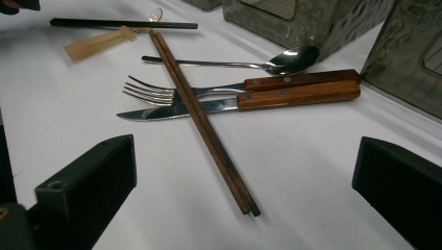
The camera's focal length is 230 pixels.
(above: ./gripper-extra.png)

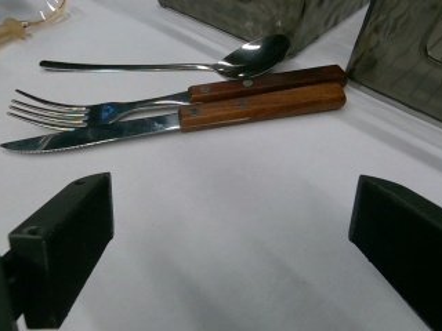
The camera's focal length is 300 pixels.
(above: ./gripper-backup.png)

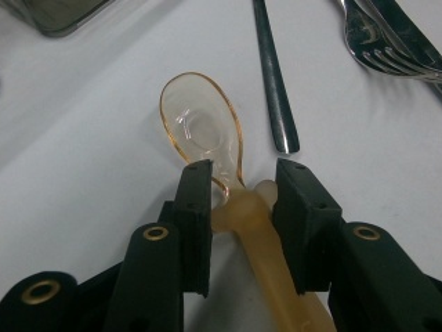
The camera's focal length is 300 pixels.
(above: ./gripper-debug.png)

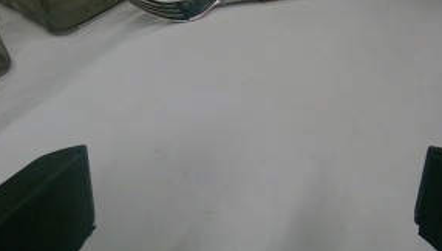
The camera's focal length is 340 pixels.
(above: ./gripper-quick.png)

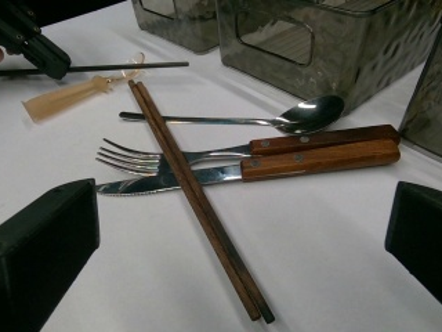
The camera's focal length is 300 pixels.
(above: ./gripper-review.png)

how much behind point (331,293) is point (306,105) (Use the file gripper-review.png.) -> 8.2 centimeters
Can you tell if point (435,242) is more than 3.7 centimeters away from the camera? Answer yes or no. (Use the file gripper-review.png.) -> Yes
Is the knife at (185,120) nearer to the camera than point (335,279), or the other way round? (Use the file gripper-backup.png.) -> Point (335,279)
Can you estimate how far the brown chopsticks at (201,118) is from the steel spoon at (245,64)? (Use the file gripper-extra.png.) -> 8.2 centimeters
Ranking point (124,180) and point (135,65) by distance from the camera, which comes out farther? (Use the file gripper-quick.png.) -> Point (135,65)
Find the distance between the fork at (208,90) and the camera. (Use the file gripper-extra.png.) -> 20.3 centimeters
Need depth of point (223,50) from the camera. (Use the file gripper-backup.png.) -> 22.4 centimeters
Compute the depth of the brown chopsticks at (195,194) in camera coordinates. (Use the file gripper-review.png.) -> 18.5 centimeters
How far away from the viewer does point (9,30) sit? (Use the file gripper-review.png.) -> 28.3 centimeters
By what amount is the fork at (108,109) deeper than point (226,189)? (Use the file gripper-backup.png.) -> 3.3 centimeters
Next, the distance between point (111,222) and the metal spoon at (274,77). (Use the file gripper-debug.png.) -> 9.4 centimeters
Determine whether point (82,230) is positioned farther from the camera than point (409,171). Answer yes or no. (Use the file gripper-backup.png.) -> No
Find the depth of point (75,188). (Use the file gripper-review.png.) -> 8.2 centimeters
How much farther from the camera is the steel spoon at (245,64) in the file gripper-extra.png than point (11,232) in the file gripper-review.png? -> 16.4 centimeters
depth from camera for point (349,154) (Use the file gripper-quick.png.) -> 17.1 centimeters
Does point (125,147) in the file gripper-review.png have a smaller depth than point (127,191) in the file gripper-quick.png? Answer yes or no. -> No
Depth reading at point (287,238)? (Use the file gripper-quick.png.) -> 13.8 centimeters
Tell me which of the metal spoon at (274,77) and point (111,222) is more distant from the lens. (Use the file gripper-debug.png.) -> The metal spoon at (274,77)
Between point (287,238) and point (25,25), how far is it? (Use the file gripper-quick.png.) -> 19.8 centimeters
